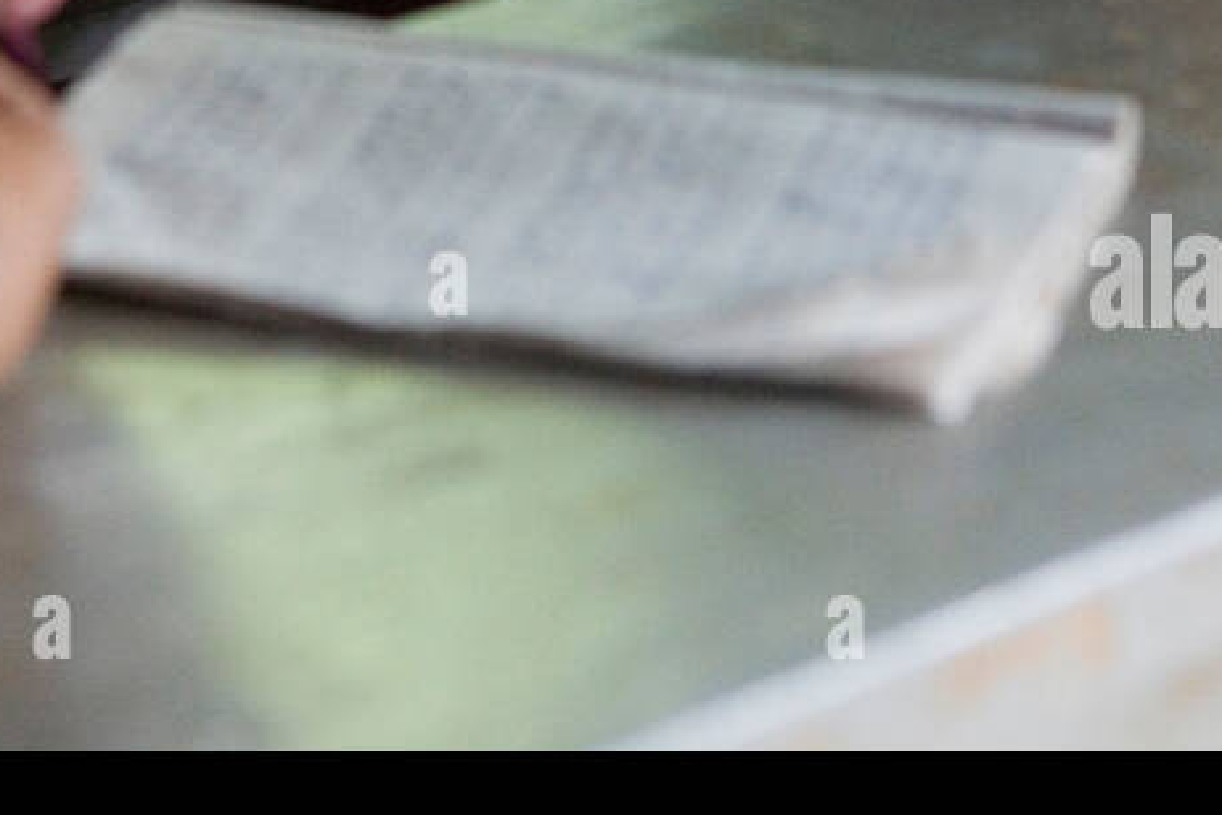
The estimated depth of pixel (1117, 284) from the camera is 153.9cm.
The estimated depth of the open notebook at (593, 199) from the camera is 155.6cm.
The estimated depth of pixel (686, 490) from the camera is 143.5cm.
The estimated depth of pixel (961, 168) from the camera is 156.0cm.
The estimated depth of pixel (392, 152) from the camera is 158.8cm.
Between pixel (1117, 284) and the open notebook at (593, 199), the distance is 13.6cm.
